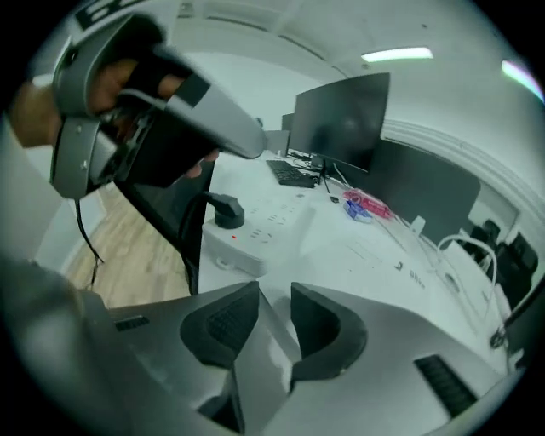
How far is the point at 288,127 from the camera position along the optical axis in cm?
125.1

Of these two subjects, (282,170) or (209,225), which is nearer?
(209,225)

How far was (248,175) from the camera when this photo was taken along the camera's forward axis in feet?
1.451

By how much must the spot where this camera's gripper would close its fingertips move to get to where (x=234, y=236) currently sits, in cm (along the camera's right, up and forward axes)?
(-3.5, 3.5, 2.5)

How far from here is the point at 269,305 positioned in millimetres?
95

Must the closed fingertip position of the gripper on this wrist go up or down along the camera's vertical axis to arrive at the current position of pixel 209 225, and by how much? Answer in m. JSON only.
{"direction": "up", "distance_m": 0.046}

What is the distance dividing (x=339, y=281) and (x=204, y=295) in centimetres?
13.3

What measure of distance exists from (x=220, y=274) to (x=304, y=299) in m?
0.088

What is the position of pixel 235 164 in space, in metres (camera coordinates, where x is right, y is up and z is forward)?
(-0.189, 0.265, 0.580)

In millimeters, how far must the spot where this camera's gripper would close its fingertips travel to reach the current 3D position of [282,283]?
18

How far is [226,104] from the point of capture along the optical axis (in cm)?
5.9

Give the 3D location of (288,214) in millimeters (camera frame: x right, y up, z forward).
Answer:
(21, 8, 191)

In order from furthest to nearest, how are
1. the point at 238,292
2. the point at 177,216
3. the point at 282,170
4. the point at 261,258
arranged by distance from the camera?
the point at 282,170
the point at 177,216
the point at 261,258
the point at 238,292

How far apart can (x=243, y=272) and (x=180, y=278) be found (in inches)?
43.75

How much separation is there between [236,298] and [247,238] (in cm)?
6.6

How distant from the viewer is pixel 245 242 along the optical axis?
127 mm

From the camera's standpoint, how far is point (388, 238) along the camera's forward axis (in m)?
0.242

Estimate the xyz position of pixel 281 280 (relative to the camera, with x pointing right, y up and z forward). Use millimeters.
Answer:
(7, -60, 118)

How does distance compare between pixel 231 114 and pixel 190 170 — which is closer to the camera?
pixel 231 114

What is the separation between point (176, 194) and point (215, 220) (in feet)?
0.540

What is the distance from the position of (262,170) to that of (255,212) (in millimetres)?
415

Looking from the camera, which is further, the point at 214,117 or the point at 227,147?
the point at 227,147

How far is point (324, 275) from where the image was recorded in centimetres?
13.2

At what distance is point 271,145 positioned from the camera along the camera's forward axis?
138.1 cm

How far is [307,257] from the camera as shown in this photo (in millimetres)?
152

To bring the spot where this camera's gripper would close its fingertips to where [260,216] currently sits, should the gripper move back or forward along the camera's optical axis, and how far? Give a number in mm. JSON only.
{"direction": "forward", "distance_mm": 65}

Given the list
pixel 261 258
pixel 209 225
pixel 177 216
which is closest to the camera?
pixel 261 258
